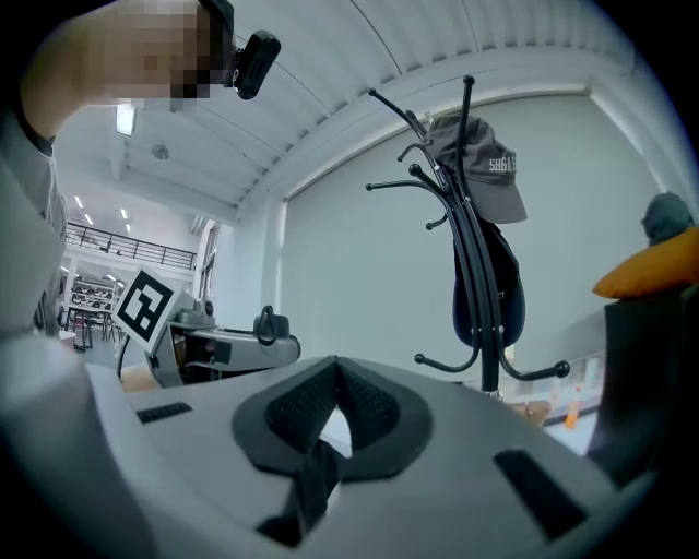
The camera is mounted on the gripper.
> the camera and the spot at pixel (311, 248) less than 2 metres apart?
Yes
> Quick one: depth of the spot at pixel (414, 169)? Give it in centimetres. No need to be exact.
22 centimetres
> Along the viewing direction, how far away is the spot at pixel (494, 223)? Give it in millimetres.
232 millimetres
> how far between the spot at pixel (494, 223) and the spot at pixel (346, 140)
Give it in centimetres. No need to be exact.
156 centimetres
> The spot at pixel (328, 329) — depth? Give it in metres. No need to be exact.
1.21 metres
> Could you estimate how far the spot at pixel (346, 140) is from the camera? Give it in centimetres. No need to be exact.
124 centimetres
